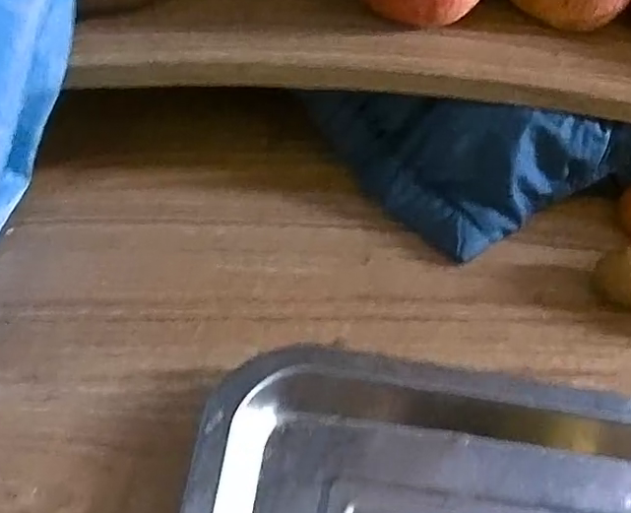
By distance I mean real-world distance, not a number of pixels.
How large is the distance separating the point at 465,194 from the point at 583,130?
62mm

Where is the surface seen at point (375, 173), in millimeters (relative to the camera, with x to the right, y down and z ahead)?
(27, -37, 324)

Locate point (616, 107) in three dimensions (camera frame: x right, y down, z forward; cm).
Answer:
(13.1, -7.0, 29.8)

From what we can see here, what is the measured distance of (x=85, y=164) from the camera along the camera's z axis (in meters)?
0.335

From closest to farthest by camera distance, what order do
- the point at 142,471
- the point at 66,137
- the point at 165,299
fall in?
the point at 142,471, the point at 165,299, the point at 66,137

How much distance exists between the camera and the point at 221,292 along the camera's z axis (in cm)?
29.1

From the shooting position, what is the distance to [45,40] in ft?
0.856

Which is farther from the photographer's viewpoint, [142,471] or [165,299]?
[165,299]

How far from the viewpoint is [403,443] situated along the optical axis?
0.821 feet

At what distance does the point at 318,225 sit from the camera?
31.8 centimetres

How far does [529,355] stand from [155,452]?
15.1cm

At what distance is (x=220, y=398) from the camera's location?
0.242m

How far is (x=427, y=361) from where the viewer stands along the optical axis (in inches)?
10.13

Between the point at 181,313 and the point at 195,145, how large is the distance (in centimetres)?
10.0

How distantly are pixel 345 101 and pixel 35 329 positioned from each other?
0.164 meters

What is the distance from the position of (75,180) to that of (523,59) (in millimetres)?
209

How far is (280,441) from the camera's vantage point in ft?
0.811

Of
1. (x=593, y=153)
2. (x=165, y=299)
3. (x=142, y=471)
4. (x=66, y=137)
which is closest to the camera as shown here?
(x=142, y=471)

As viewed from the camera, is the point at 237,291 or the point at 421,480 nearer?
the point at 421,480

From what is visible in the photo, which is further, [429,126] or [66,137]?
[66,137]

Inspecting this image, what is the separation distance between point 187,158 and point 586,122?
183 millimetres

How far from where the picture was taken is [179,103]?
0.365m

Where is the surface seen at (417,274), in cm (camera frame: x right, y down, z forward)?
(4.3, 0.7, 30.5)
